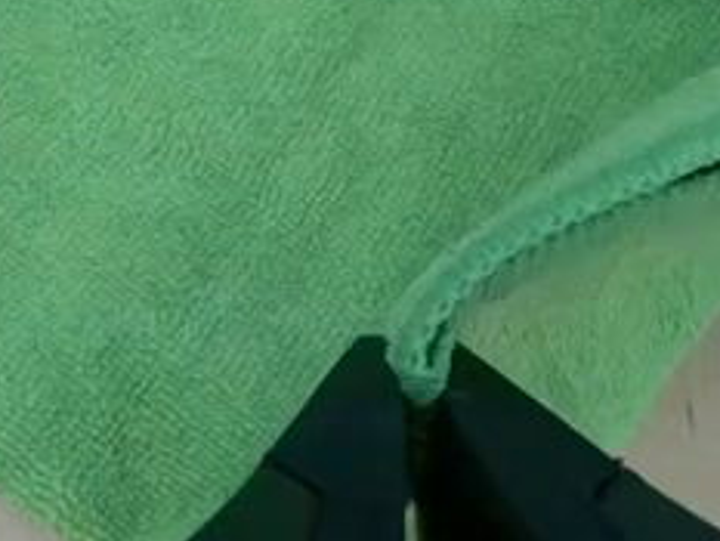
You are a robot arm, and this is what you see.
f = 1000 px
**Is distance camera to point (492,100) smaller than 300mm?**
Yep

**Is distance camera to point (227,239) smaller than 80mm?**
Nope

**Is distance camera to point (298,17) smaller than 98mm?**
Nope

